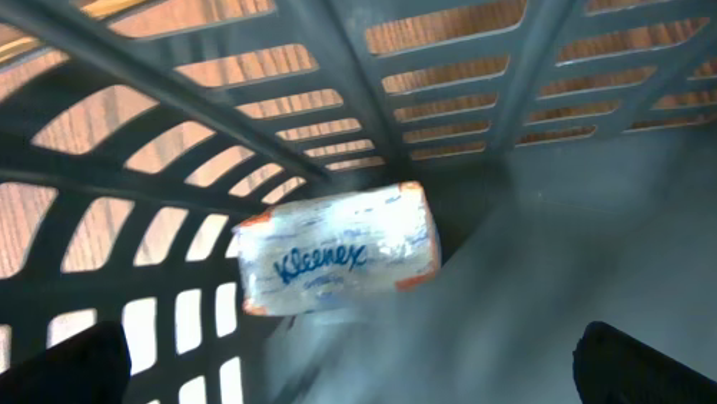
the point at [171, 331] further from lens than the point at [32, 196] no
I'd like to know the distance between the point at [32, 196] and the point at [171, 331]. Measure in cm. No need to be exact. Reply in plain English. Around 18cm, point to point.
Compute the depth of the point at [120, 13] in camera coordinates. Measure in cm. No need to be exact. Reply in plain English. Close to 25cm.
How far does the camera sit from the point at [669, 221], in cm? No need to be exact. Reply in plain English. The depth is 18cm.
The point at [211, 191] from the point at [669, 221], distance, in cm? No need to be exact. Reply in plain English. Somewhere around 16cm.
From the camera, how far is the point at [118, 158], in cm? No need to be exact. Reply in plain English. That's 10cm.
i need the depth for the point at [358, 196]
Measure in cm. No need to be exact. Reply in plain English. I'd estimate 13cm.
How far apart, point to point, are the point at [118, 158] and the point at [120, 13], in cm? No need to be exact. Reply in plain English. Estimated: 19cm.
